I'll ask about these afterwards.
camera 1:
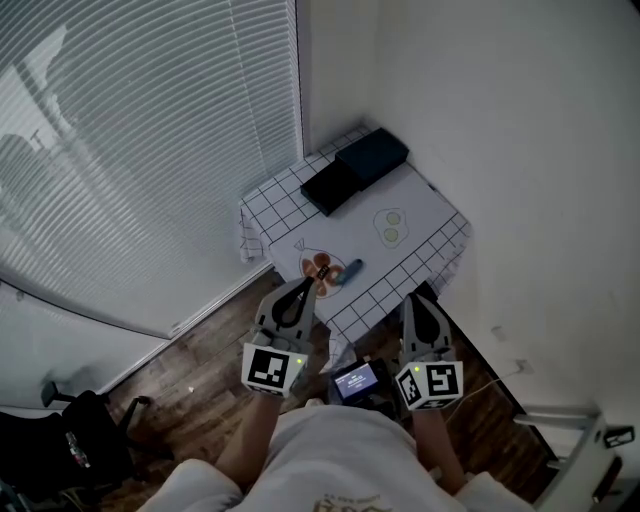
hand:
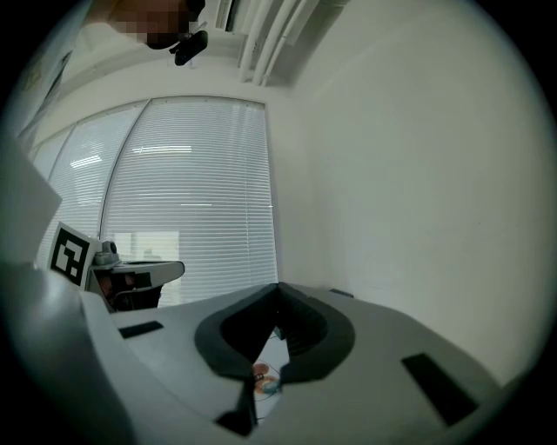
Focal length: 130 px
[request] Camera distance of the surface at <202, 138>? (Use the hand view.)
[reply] roughly 71.4 cm
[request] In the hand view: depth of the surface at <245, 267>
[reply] roughly 66.9 cm
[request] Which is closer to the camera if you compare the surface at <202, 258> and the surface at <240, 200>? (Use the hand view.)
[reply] the surface at <202, 258>
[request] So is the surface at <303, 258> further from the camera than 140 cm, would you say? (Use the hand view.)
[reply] no
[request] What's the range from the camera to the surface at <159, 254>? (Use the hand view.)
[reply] roughly 53.2 cm
